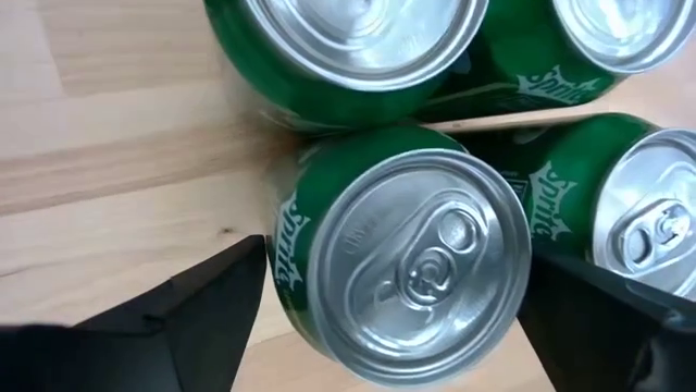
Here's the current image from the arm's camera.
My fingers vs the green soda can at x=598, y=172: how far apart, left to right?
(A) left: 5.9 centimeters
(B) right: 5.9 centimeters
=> B
